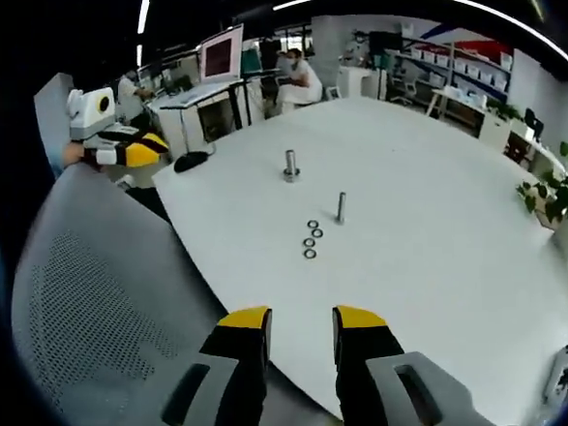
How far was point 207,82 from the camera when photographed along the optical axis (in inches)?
29.87

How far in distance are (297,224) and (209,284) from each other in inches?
6.87

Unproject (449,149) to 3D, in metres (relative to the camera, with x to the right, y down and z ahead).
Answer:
(0.574, -0.228, 0.515)

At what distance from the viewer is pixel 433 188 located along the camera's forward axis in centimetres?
37.8

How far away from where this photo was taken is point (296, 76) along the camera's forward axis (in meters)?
2.028

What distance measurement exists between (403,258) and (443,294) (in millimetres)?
90

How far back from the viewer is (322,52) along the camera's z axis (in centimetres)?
455.7

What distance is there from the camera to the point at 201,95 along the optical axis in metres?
0.575

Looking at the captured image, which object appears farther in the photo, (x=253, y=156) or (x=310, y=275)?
(x=253, y=156)

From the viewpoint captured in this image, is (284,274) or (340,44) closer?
(284,274)

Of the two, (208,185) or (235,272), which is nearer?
(235,272)

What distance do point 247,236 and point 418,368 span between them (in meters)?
0.313

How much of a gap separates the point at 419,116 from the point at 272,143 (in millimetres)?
780

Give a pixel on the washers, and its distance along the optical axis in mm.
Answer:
(311, 241), 316 mm

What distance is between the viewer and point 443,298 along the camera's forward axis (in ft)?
0.682

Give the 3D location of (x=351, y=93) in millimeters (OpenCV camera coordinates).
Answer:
(1160, -2117, 3009)

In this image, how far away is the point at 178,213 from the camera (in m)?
0.403

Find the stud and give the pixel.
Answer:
(340, 207)

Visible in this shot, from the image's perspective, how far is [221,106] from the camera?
6.622 feet
